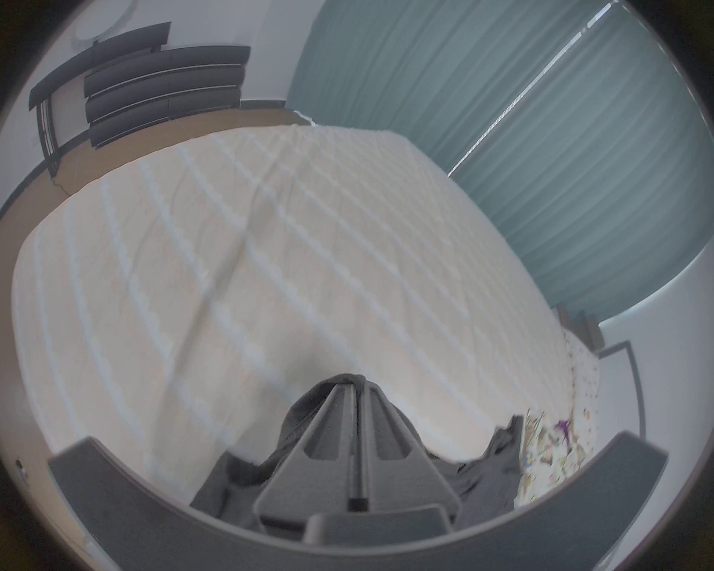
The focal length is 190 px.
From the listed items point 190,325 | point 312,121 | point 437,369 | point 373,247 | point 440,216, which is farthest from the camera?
point 312,121

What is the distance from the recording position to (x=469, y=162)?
3.289ft

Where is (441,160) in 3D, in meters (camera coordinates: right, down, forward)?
(0.579, -0.845, 1.100)

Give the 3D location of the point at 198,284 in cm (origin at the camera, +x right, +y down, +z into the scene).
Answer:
(-17.0, -0.1, 17.4)

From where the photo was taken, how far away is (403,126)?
43.04 inches

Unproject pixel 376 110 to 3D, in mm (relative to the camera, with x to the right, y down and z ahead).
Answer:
(155, -1283, 1110)

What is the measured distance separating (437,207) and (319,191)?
395 mm

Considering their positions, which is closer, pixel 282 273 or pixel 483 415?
pixel 282 273

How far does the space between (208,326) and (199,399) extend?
71 millimetres

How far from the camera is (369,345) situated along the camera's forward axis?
238mm

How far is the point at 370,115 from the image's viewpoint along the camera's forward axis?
1157 millimetres

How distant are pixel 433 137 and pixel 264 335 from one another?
1.471 meters

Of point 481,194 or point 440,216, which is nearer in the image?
point 440,216

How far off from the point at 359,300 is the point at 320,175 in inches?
10.76

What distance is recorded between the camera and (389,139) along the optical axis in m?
0.725

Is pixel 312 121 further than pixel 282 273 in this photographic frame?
Yes

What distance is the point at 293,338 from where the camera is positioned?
200 millimetres

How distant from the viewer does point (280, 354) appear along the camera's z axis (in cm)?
18.7

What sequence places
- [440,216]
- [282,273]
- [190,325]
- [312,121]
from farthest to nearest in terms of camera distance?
[312,121]
[440,216]
[282,273]
[190,325]

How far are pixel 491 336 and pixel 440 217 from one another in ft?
1.157

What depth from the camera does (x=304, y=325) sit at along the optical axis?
21.3cm

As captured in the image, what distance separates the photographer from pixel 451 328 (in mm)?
325

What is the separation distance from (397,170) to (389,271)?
43.1 cm
